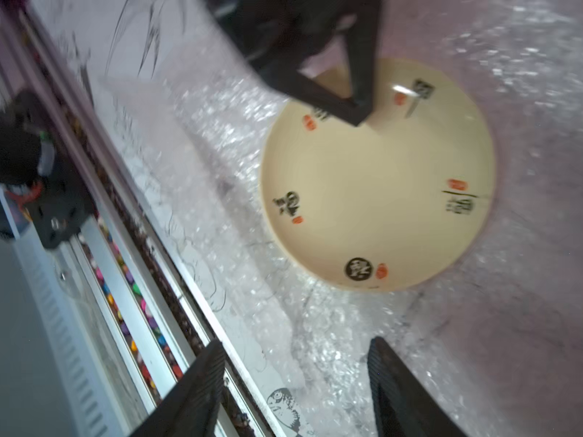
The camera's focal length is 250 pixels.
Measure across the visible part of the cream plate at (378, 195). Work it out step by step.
Physical size ≈ 15.4 cm
Opposite edges: (272, 230), (488, 130)
Size in the image = √((488 − 272)² + (230 − 130)²) = 238 px
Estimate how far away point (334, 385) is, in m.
0.18
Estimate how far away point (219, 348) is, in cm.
9.2
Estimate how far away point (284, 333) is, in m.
0.19
